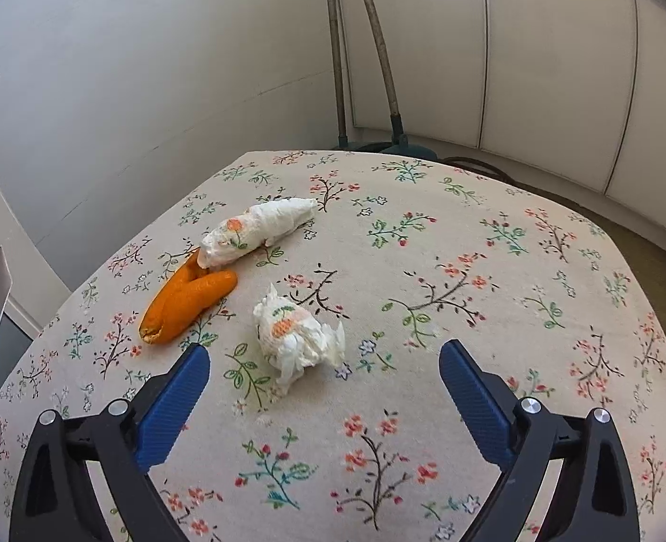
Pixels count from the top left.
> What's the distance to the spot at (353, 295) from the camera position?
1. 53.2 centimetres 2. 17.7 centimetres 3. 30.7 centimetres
2
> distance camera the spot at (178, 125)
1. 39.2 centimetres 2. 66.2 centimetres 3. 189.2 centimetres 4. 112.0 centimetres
1
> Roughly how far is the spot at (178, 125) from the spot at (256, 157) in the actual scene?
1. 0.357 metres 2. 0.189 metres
2
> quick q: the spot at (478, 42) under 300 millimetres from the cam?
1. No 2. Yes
1
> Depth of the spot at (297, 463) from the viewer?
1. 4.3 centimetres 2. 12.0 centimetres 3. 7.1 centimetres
2
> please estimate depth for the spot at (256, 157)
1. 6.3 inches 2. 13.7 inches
2
